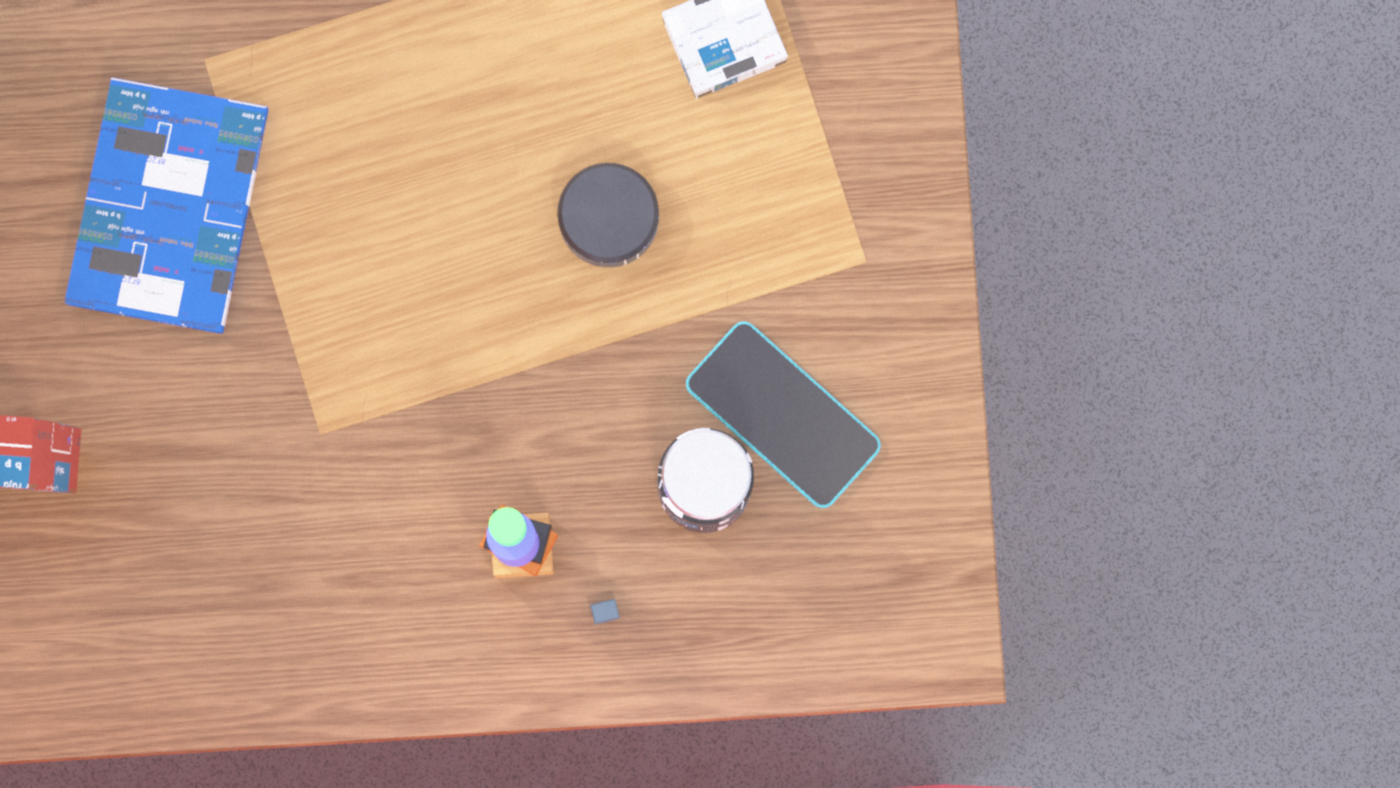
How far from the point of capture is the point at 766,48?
2.89m

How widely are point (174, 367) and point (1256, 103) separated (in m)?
1.39

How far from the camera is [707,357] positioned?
2.89m

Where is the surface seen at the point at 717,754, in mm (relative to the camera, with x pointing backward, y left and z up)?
(-3664, -19, -384)

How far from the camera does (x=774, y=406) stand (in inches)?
113.48

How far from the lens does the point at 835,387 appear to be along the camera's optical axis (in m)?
2.89

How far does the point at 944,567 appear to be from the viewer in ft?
9.44

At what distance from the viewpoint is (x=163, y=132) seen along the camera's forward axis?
289.5 cm

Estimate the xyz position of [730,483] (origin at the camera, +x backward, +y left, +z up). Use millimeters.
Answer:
(-2760, -24, -72)

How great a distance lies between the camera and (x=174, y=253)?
2884 millimetres

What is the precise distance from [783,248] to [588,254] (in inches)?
6.61

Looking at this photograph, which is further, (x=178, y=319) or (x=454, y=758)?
(x=454, y=758)

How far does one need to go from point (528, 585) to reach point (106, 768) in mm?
952

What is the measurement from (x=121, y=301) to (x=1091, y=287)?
1.24 metres

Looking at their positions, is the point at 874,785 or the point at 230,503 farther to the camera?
the point at 874,785

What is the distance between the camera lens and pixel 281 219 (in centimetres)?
290.1
